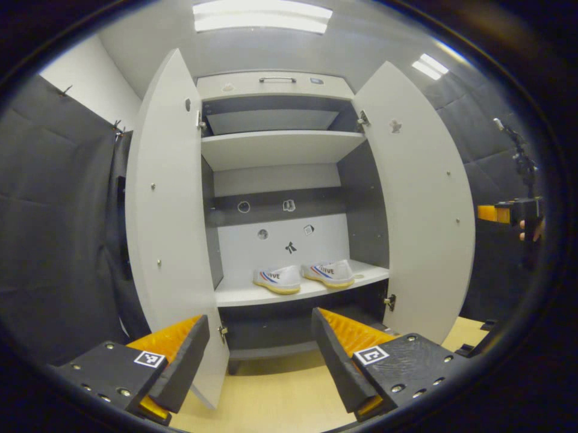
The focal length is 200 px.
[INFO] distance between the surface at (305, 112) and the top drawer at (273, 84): 189mm.
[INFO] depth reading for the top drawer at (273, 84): 509mm.
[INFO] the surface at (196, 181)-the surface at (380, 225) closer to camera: The surface at (196, 181).
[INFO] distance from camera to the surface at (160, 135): 218mm.
